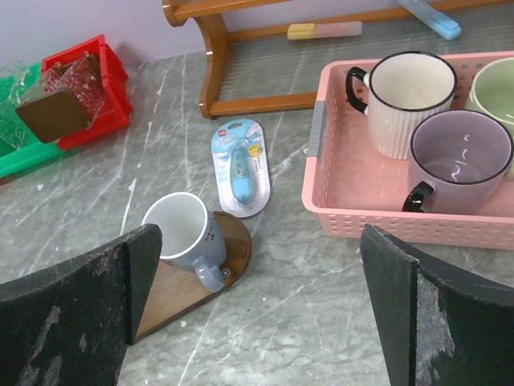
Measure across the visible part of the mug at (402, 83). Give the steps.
Real size ≈ 9.9 cm
Edge pixels: (368, 124), (428, 53)
Apparent size = √((428 - 368)² + (124 - 53)²) = 93 px
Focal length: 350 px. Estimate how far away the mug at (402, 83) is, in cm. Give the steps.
Distance from the camera = focal length × real size / apparent size = 350 × 9.9 / 93 = 37.3 cm
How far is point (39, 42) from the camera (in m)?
0.652
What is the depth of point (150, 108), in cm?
59.6
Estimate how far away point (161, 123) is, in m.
0.572
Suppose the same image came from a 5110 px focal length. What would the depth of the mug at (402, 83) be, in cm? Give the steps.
Distance from the camera = focal length × real size / apparent size = 5110 × 9.9 / 93 = 544.0 cm
